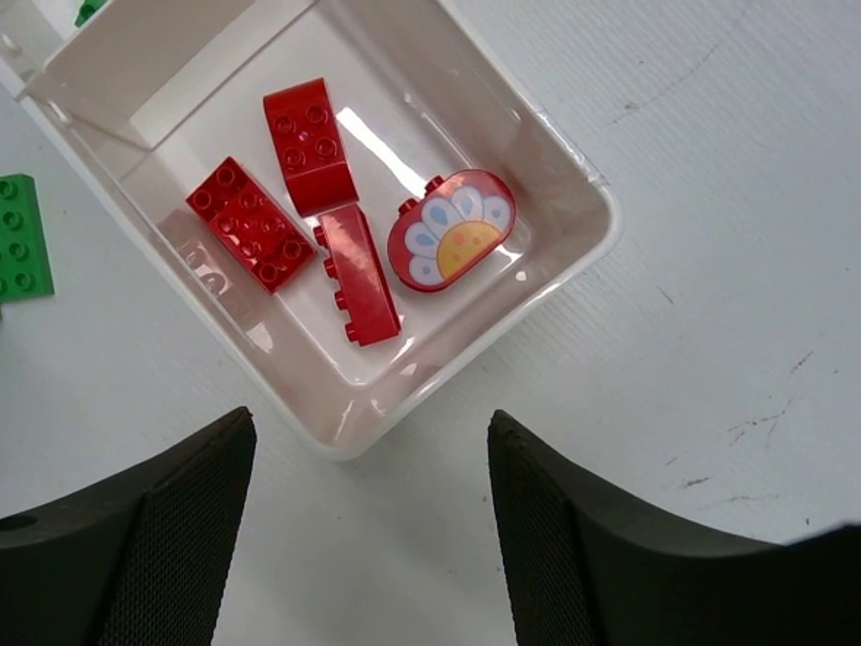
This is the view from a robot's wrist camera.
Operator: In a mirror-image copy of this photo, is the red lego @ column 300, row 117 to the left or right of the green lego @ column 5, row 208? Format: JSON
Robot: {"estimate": "left"}
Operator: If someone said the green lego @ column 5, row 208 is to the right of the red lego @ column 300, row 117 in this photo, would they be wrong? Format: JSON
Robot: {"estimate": "yes"}
